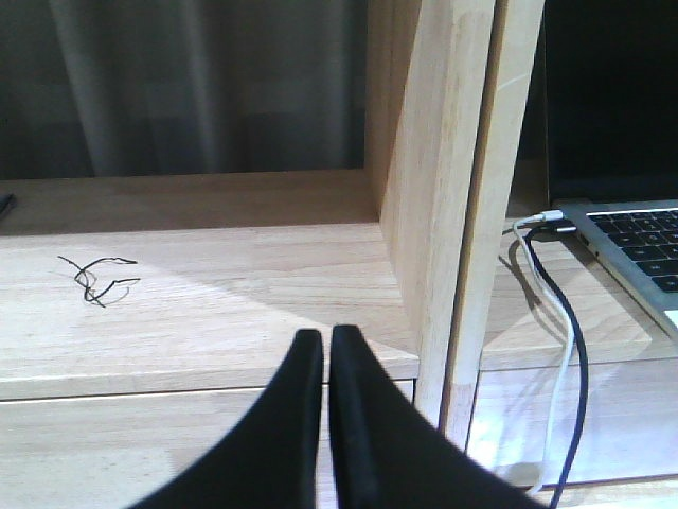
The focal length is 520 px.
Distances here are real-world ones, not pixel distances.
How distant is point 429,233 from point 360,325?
99mm

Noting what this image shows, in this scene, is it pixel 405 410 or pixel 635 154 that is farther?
pixel 635 154

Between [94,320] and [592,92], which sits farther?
[592,92]

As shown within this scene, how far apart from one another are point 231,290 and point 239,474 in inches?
13.25

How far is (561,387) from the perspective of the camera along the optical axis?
0.360 m

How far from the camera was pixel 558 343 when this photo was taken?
0.344 meters

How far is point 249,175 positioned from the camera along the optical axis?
0.587 metres

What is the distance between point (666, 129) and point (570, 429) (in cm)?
30.6

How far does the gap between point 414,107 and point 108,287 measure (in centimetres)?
26.1

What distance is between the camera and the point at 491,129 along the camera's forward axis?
0.848 ft

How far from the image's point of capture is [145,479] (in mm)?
368

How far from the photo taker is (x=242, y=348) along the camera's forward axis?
0.340 m

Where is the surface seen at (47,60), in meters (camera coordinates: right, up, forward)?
(-0.315, 0.196, 0.593)

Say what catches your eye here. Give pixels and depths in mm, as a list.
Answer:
- laptop (637, 244): 426 mm

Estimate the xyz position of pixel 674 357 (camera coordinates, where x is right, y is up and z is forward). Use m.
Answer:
(0.230, -0.082, 0.349)

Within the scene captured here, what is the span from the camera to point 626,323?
36.0 cm

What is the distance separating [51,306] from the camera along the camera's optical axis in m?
0.381

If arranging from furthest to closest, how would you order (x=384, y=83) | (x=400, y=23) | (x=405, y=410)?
(x=384, y=83), (x=400, y=23), (x=405, y=410)
